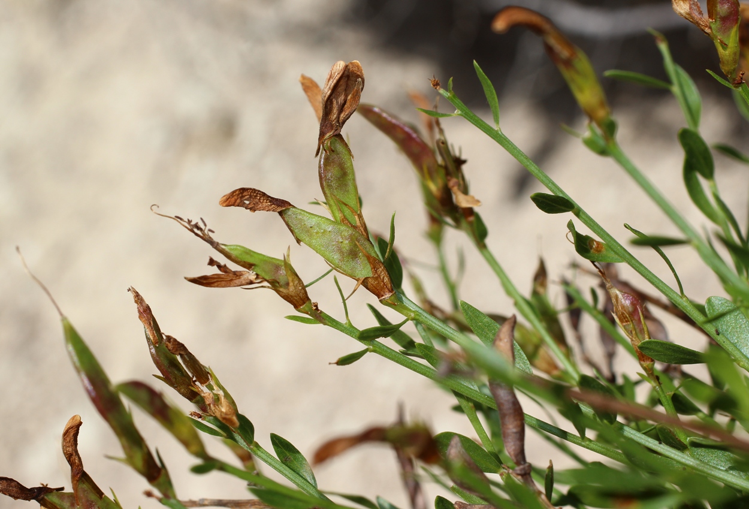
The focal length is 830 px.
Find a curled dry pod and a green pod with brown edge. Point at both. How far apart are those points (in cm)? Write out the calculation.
Curled dry pod: at (322, 238), depth: about 8.0 cm
Green pod with brown edge: at (114, 410), depth: about 6.9 cm
Offset in the image plane: about 2.2 cm
Depth offset = 8.0 - 6.9 = 1.1 cm
Distance = sqrt(offset in the image plane^2 + depth offset^2) = sqrt(2.2^2 + 1.1^2) = 2.5 cm
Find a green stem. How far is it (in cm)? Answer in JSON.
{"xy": [530, 313], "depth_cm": 10.3}
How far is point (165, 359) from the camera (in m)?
0.079
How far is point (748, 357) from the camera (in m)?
0.082
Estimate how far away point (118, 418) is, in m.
0.070
